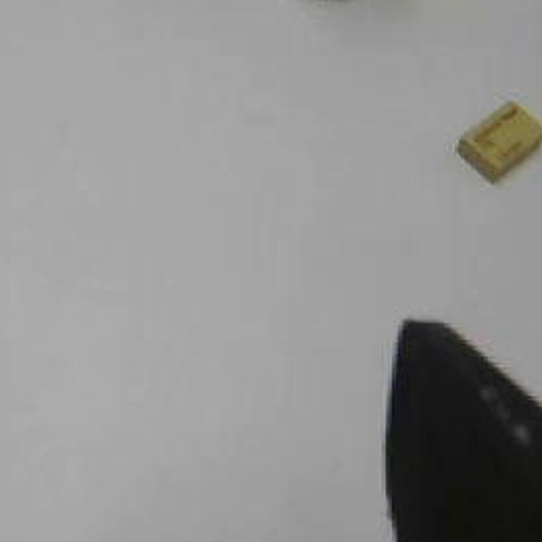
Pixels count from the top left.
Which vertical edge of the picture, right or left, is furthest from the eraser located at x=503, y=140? Left
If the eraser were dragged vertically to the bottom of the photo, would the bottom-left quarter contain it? No
